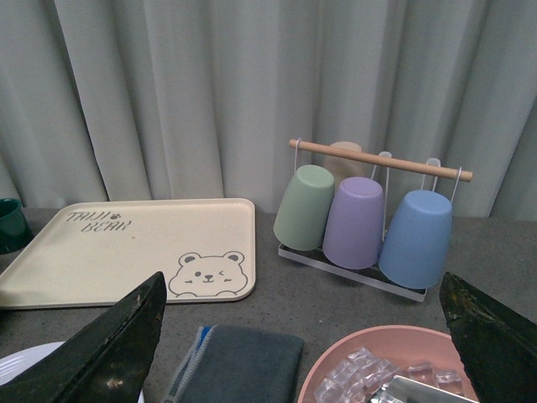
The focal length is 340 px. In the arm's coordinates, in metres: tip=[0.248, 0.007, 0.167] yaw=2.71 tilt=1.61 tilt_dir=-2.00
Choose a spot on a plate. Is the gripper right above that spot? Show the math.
Plate: at (19, 361)
Spot straight below the gripper: below the image
Error right in the image: about -0.281 m
Error up in the image: about 0.155 m
Image right, in the arm's axes = (cos(yaw), sin(yaw)) = (cos(2.71), sin(2.71)) = (-0.908, 0.418)
Image up, in the arm's axes = (-sin(yaw), cos(yaw)) = (-0.418, -0.908)
Move = error right * image right + error up * image up = -0.281 * (-0.908, 0.418) + 0.155 * (-0.418, -0.908) = (0.190, -0.258) m
Goal = tip + move = (0.248, 0.007) + (0.190, -0.258) = (0.438, -0.251) m
Length of the move = sqrt(0.190^2 + (-0.258)^2) = 0.320 m
Lined up (within 0.02 m)? 0.320 >= 0.02, so no
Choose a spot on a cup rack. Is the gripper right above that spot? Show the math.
Cup rack: at (370, 276)
Spot straight below the gripper: below the image
Error right in the image: about 0.129 m
Error up in the image: about 0.301 m
Image right, in the arm's axes = (cos(yaw), sin(yaw)) = (cos(2.71), sin(2.71)) = (-0.908, 0.418)
Image up, in the arm's axes = (-sin(yaw), cos(yaw)) = (-0.418, -0.908)
Move = error right * image right + error up * image up = 0.129 * (-0.908, 0.418) + 0.301 * (-0.418, -0.908) = (-0.243, -0.219) m
Goal = tip + move = (0.248, 0.007) + (-0.243, -0.219) = (0.005, -0.212) m
Length of the move = sqrt((-0.243)^2 + (-0.219)^2) = 0.327 m
Lined up (within 0.02 m)? 0.327 >= 0.02, so no
